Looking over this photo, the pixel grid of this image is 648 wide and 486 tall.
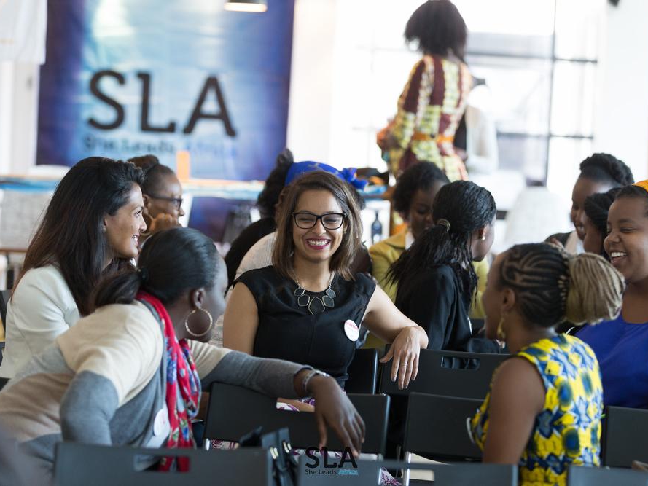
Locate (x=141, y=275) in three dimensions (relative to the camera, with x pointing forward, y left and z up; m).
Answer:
(2.02, 0.42, -0.07)

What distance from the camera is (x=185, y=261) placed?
2020 millimetres

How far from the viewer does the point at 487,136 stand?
20.1 ft

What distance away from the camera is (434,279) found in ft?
10.4

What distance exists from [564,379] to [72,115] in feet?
27.1

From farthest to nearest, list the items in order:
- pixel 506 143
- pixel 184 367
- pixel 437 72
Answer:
pixel 506 143, pixel 437 72, pixel 184 367

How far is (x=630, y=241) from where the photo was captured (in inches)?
106

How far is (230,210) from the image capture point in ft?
30.4

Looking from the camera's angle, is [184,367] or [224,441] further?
[224,441]

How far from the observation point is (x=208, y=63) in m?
9.37

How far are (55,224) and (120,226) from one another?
0.66 feet

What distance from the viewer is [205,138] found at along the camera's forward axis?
30.8ft

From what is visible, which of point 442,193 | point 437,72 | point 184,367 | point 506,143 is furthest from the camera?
point 506,143

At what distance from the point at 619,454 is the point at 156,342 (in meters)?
1.24

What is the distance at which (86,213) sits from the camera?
2672 millimetres

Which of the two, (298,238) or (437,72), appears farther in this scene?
(437,72)

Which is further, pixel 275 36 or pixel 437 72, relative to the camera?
pixel 275 36

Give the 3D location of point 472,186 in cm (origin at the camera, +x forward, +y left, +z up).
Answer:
(344, -58, 22)

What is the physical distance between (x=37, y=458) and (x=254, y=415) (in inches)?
23.3

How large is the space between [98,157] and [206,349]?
875 mm

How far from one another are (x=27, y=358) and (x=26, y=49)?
488 centimetres

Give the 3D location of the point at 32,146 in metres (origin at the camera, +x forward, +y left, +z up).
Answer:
(9.43, 3.10, 1.02)

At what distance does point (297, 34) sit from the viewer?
9347 millimetres
